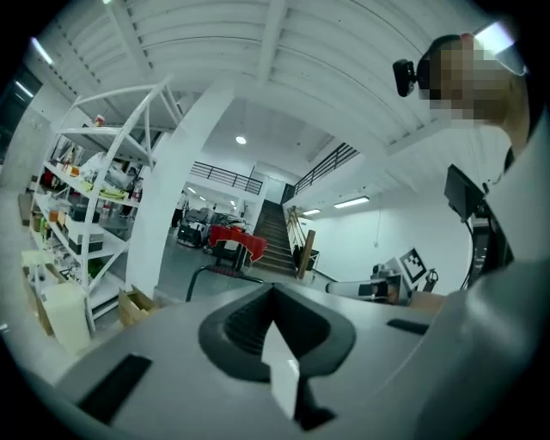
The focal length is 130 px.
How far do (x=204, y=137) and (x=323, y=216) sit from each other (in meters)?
4.855

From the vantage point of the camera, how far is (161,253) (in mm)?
989

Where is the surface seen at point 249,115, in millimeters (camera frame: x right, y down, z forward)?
(-943, -4281, 4392)

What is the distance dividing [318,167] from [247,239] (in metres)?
3.877

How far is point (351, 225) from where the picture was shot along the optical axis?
345.4 cm

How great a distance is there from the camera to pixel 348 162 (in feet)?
7.771

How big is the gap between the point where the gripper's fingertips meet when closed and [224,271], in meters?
0.736

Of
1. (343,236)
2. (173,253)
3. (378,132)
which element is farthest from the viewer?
(343,236)

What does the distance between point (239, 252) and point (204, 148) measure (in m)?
7.107

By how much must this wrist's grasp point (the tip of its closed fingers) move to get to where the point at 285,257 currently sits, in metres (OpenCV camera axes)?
(0.352, 0.980, 3.435)

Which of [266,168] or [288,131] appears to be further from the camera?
[266,168]

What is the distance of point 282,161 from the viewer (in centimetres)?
653.2

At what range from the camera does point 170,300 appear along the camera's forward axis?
0.892 metres

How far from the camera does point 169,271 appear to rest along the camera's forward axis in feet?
4.476

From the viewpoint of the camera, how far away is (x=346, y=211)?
3823 mm

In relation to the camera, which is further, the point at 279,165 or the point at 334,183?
the point at 279,165

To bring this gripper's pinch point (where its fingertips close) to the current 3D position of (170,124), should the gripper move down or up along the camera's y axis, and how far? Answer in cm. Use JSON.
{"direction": "up", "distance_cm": 99.1}

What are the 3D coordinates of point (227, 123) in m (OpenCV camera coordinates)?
(-2.105, -4.511, 4.999)

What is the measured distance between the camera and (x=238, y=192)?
6669mm

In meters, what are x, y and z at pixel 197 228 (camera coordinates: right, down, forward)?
(-1.790, 0.180, 2.820)

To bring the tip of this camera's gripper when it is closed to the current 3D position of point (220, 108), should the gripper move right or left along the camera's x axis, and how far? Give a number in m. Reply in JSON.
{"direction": "left", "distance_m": 0.592}

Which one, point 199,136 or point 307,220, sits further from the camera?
point 307,220

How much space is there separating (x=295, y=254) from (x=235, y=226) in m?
2.225

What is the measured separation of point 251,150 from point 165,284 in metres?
7.120

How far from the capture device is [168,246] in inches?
90.20

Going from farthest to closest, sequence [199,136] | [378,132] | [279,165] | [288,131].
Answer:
[279,165], [288,131], [378,132], [199,136]

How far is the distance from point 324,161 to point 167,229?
446.5cm
